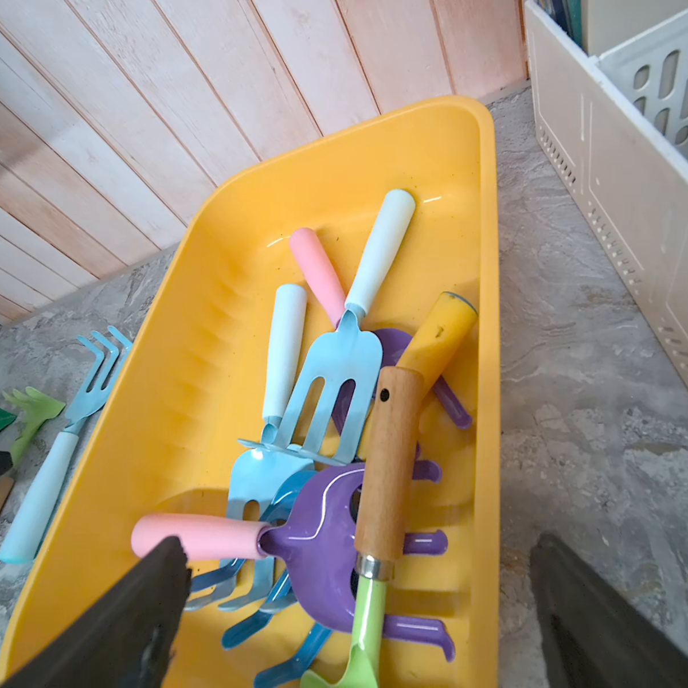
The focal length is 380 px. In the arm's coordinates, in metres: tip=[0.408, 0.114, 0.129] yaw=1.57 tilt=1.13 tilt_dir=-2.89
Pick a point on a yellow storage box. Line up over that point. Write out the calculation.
Yellow storage box: at (491, 268)
Going straight down, the gripper lands at: (476, 591)
Gap right in the picture ~ 0.042 m
Gap up in the picture ~ 0.107 m
Picture right, in the arm's axes = (cos(yaw), sin(yaw)) = (cos(1.57), sin(1.57)) = (0.001, 1.000)
Picture up, in the arm's axes = (-sin(yaw), cos(yaw)) = (-1.000, 0.001)
Move = gap right * picture right + gap up * picture up = 0.042 * (0.001, 1.000) + 0.107 * (-1.000, 0.001) = (-0.107, 0.042) m
Target = tip + move = (0.408, 0.114) + (-0.107, 0.042) = (0.301, 0.156) m
Length of the move = sqrt((-0.107)**2 + 0.042**2) = 0.115 m
Lined up to begin with (within 0.02 m)? 0.115 >= 0.02, so no
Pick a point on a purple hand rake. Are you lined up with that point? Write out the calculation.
Purple hand rake: at (316, 547)
Going straight down, the gripper lands at: (476, 591)
Gap right in the picture ~ -0.071 m
Gap up in the picture ~ 0.017 m
Picture right, in the arm's axes = (cos(yaw), sin(yaw)) = (cos(1.57), sin(1.57)) = (0.001, 1.000)
Picture up, in the arm's axes = (-sin(yaw), cos(yaw)) = (-1.000, 0.001)
Move = gap right * picture right + gap up * picture up = -0.071 * (0.001, 1.000) + 0.017 * (-1.000, 0.001) = (-0.017, -0.071) m
Target = tip + move = (0.408, 0.114) + (-0.017, -0.071) = (0.391, 0.043) m
Length of the move = sqrt((-0.017)**2 + (-0.071)**2) = 0.073 m
Lined up (within 0.02 m)? 0.073 >= 0.02, so no
